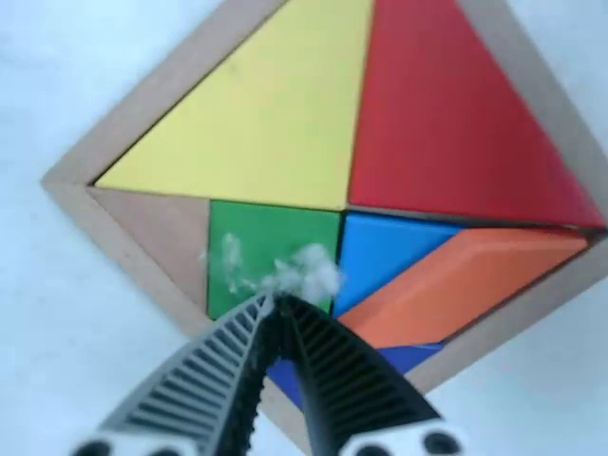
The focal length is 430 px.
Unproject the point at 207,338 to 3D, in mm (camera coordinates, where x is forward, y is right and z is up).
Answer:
(101, -23, -26)

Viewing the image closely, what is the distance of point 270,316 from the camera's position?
11.5 centimetres

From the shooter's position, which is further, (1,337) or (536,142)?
(1,337)

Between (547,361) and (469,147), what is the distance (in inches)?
2.82

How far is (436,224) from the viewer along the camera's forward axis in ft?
0.386

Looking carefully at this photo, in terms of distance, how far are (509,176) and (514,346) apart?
0.053m

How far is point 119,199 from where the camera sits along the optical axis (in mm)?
122

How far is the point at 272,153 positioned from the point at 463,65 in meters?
0.053

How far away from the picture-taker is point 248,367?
97 mm

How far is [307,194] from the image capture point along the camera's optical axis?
0.384 feet

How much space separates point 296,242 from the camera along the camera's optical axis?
0.121 meters

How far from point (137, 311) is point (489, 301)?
10.7cm

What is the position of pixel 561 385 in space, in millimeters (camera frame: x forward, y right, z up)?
(133, 80, -48)

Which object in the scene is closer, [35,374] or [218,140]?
[218,140]

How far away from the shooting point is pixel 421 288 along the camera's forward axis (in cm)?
11.9

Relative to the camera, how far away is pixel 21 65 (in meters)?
0.120

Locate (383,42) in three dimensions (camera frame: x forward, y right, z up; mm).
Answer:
(107, 20, 47)

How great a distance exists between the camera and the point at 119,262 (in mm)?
127

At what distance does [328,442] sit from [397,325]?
0.167 ft

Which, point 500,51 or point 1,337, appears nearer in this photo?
point 500,51

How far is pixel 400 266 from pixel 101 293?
9.3cm
